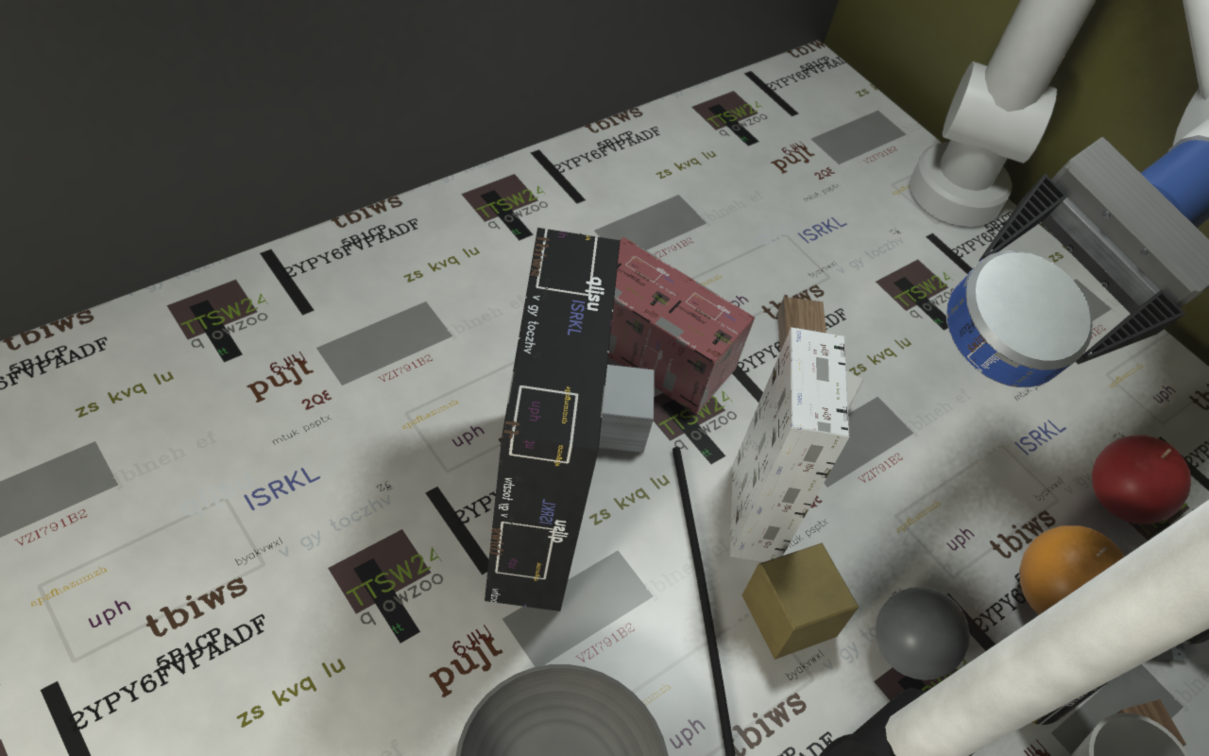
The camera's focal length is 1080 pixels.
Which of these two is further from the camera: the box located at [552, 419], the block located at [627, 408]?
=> the block
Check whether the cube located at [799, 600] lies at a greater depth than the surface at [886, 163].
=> nope
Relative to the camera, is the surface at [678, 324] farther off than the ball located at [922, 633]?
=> yep
